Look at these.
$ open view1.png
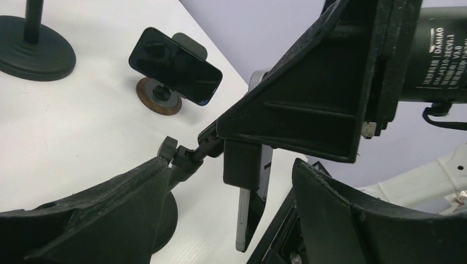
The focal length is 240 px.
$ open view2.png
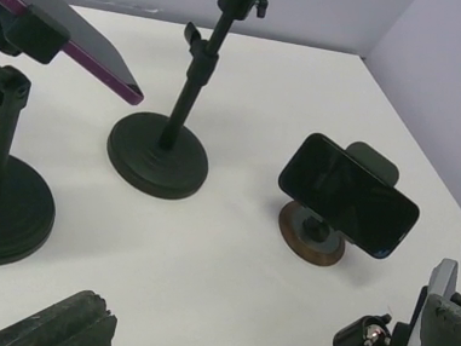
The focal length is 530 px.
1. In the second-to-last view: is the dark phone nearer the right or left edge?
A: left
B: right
A: left
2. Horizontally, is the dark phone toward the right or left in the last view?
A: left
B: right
B: right
